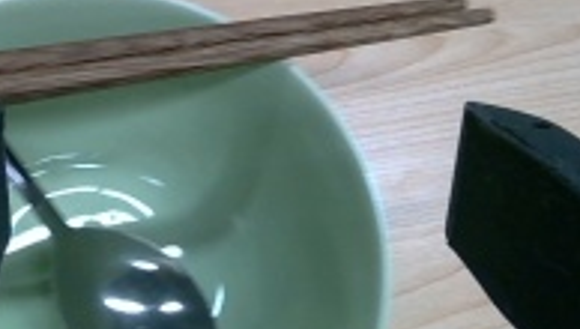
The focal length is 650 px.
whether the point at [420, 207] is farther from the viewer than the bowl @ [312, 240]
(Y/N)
Y
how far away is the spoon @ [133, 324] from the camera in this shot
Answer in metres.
0.156 m
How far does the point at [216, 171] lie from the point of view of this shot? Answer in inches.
7.3 in
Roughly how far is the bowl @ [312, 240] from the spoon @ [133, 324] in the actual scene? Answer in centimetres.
4.8 cm
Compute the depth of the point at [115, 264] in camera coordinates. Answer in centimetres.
15.7 cm
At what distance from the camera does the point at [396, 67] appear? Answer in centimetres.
28.2 cm
